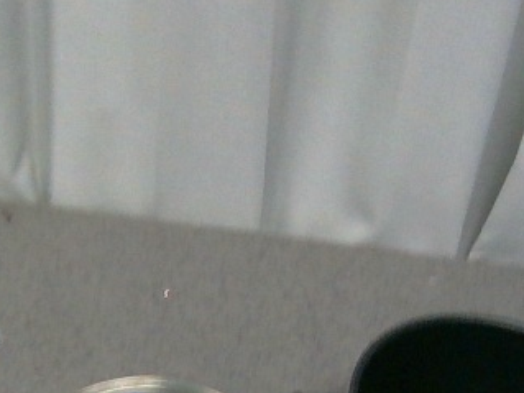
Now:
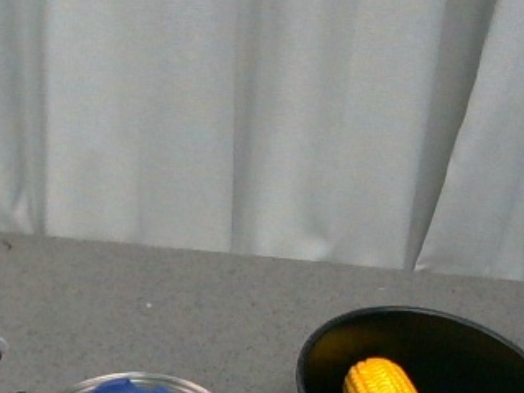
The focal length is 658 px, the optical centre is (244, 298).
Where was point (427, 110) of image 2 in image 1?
[502, 75]
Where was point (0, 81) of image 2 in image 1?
out of view
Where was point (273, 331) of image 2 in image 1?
[309, 329]
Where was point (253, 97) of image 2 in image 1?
[295, 53]
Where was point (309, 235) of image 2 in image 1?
[350, 215]
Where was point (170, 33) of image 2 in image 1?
out of view
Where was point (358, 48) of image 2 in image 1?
out of view
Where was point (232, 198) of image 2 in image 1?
[264, 170]
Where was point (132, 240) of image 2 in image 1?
[148, 214]
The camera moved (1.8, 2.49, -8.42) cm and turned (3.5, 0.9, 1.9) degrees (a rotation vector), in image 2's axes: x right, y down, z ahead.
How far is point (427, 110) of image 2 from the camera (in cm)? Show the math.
In image 1: (502, 75)
Lens distortion: small
With the camera's turn undone = (502, 75) rotated by (-3.5, -0.9, -1.9) degrees = (479, 112)
Shift in x = 479 - 427 = 52 px
Pixels from centre = 479 - 244 = 235 px
Depth = (focal length × move right - pixels from centre × move ahead) / shift = (658 × 1.8 - 235 × (-8.42)) / 52 = (1184.4 - (-1978.7)) / 52 = 3163.1 / 52 = 60.8 cm
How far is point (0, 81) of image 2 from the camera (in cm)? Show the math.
In image 1: out of view, so can't triangulate
Estimated depth ≈ 64.0 cm
